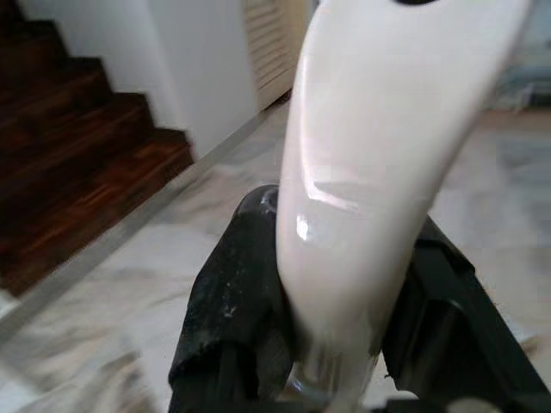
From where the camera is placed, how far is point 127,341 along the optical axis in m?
0.959

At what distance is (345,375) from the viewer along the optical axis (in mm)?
72

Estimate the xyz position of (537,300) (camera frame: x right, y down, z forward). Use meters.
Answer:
(0.661, 0.252, 0.884)

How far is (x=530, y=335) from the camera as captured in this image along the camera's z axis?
836 millimetres

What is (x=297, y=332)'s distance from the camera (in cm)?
6.9

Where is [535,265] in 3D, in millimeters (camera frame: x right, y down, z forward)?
(706, 175, 953)

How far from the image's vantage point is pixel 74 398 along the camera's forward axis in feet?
2.835

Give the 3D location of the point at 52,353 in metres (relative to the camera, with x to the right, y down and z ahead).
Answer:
(-0.621, 0.420, 0.963)

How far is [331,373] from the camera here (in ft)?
0.233

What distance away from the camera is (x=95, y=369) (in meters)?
0.911

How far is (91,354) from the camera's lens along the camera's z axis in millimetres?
943

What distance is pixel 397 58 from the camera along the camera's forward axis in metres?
0.075
